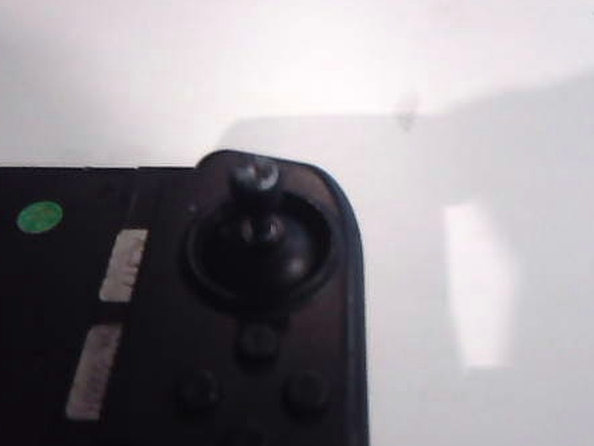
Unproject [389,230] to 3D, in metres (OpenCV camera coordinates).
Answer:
(0.025, 0.002, 0.164)

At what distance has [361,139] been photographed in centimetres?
18.4

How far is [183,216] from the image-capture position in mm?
120

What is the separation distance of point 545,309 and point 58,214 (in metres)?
0.117

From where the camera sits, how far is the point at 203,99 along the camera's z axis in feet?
0.646

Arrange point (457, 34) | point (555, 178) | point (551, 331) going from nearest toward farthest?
point (551, 331)
point (555, 178)
point (457, 34)

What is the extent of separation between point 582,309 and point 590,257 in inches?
0.63

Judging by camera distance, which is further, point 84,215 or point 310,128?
point 310,128

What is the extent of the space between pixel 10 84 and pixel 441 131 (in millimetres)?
140

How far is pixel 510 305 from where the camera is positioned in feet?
0.490

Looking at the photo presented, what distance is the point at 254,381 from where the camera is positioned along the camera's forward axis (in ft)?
0.317

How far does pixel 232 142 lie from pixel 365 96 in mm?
45

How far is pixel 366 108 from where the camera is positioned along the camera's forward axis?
192mm

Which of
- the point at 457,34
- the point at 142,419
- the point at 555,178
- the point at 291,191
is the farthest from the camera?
the point at 457,34

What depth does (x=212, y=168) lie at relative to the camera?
0.128 meters

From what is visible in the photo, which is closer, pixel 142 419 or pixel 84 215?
pixel 142 419

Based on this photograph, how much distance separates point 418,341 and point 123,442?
76 mm

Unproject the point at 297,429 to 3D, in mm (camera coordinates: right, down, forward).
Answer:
(0, 32, 91)

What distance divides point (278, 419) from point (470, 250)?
86 millimetres

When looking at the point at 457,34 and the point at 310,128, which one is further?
the point at 457,34

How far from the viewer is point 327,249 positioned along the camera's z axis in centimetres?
10.9

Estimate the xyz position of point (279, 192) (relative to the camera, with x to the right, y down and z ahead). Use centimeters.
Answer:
(-0.3, -0.5, 11.1)

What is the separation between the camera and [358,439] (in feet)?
0.298
